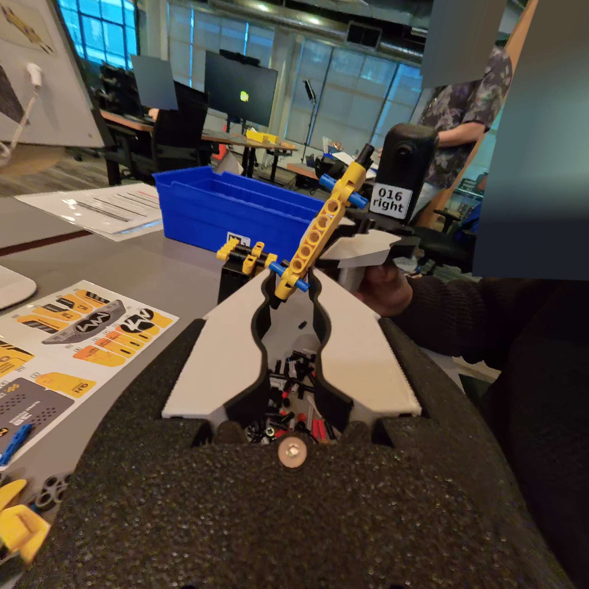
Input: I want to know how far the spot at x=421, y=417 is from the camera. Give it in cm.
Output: 6
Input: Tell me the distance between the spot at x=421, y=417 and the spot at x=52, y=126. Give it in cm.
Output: 36
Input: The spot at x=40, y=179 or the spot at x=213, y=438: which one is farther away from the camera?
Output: spot at x=40, y=179
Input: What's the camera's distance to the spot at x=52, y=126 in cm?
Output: 23
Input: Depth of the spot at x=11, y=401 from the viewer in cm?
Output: 18
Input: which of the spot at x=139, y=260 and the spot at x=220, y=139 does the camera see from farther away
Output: spot at x=220, y=139
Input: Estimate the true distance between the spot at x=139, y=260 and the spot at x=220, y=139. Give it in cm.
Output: 272
